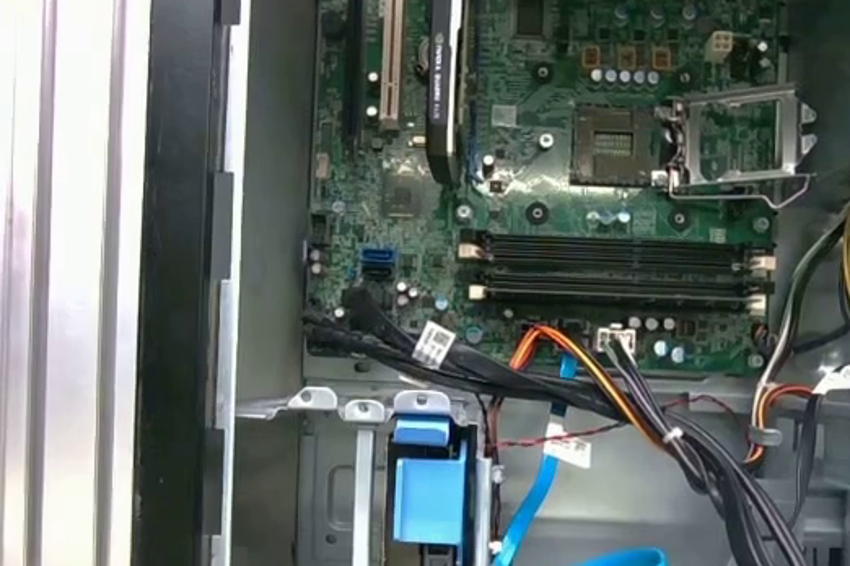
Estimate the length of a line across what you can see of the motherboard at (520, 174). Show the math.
Real size ≈ 22.8 cm
Opposite edges: (311, 174), (759, 174)
Size in the image = 759 - 311 = 448 px
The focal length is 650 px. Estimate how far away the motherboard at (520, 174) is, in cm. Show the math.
Distance from the camera = focal length * real size / size in the image = 650 * 22.8 / 448 = 33.1 cm
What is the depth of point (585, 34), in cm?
34.0
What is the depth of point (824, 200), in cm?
33.5
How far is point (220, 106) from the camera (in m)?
0.189
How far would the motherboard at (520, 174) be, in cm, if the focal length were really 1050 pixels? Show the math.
Distance from the camera = focal length * real size / size in the image = 1050 * 22.8 / 448 = 53.4 cm
